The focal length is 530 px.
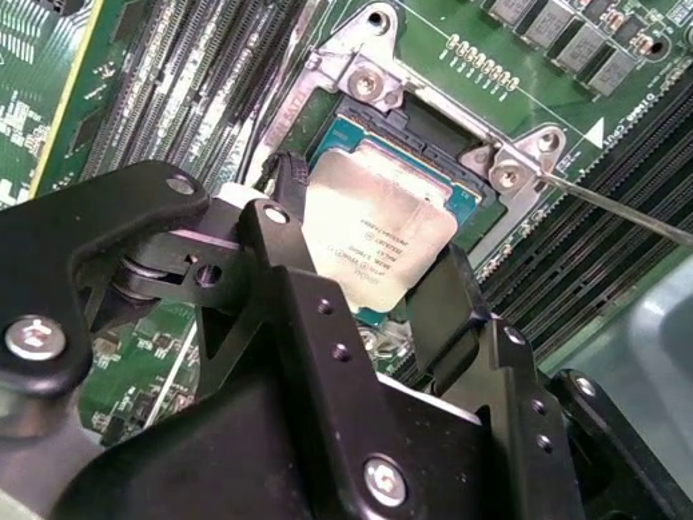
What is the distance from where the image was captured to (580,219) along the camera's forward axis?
0.518 feet

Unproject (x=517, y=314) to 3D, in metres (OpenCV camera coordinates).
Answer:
(0.056, 0.018, 0.177)

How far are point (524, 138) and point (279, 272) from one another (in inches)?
3.42

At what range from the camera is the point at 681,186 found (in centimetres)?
15.1

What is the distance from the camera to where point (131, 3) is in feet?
0.36

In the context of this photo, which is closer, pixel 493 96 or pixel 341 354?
pixel 341 354

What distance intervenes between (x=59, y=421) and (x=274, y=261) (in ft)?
0.15

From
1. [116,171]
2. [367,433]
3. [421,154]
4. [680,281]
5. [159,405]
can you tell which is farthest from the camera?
[159,405]

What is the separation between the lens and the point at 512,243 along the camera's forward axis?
163mm

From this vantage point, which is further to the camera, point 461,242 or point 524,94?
point 461,242

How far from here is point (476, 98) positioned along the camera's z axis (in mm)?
139

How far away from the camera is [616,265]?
16.6 cm

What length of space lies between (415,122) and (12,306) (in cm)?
10.7

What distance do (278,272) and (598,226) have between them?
0.362ft

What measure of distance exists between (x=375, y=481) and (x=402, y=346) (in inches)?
4.79

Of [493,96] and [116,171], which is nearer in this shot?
[116,171]

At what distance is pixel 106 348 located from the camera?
0.19 metres

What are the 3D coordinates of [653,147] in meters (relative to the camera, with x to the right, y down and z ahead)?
(0.083, -0.030, 0.145)

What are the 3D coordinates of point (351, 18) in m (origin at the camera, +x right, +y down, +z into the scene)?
(0.001, -0.059, 0.128)

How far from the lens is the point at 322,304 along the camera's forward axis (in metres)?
0.09

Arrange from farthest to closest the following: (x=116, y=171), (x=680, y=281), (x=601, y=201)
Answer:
(x=680, y=281)
(x=601, y=201)
(x=116, y=171)

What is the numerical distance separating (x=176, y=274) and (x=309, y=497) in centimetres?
6.0

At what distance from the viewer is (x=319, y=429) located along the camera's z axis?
0.220ft
